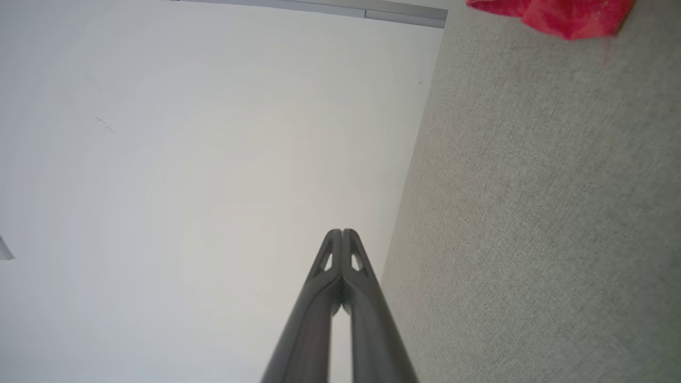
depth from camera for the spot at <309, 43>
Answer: 51.0 cm
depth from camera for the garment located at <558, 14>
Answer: 12.9 cm
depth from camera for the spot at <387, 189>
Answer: 59.8 cm
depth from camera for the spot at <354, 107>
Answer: 53.9 cm
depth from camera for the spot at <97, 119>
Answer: 52.8 cm
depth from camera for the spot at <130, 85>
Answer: 51.2 cm
